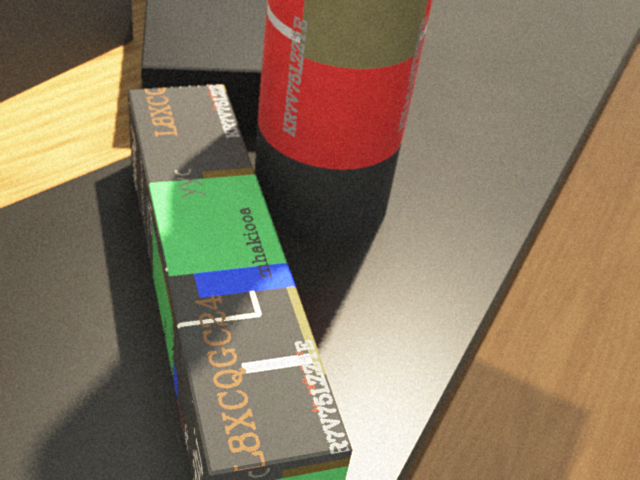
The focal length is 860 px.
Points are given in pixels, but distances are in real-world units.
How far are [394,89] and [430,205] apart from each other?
8.4cm

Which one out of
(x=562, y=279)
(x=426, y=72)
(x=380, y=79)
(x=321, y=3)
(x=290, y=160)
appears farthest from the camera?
(x=562, y=279)

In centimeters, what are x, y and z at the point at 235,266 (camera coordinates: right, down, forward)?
(-2.8, 0.9, 28.7)

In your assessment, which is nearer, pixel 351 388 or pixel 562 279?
pixel 351 388

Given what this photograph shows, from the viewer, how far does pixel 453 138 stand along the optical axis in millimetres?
427

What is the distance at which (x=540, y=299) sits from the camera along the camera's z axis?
159.0 centimetres

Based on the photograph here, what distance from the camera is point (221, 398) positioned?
0.247m

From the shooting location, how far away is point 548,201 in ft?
1.312

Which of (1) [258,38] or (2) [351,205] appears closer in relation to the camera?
(2) [351,205]

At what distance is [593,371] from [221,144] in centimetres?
127.3

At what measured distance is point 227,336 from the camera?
265mm

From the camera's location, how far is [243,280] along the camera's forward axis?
0.929 feet

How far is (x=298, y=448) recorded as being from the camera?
23.8 centimetres

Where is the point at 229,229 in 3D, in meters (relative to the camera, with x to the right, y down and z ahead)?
(-0.032, -0.004, 0.301)

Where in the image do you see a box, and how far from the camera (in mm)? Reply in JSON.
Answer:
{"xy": [228, 298], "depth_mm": 276}

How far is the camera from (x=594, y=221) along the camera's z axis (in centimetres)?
178.0

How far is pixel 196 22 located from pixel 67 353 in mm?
182

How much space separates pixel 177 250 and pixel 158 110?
8.3 cm
